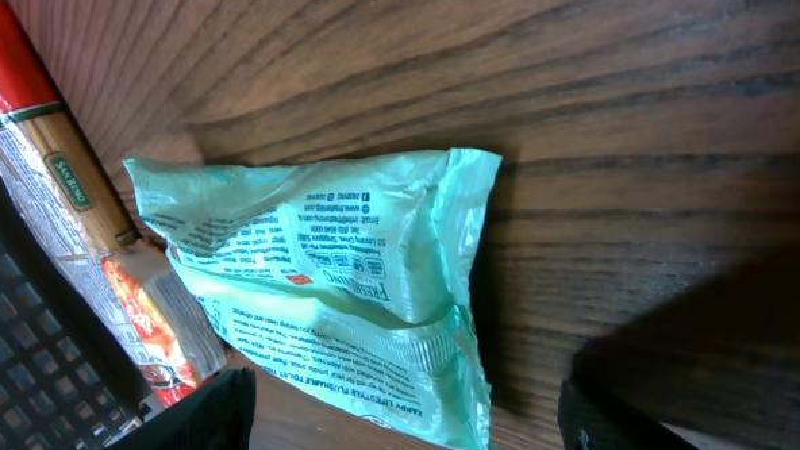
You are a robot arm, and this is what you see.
Relative to where the gripper currently aims, the teal packet lies 1.9 centimetres left and 2.7 centimetres up.
The approach-axis offset between the TCP and the teal packet is 1.4 centimetres.
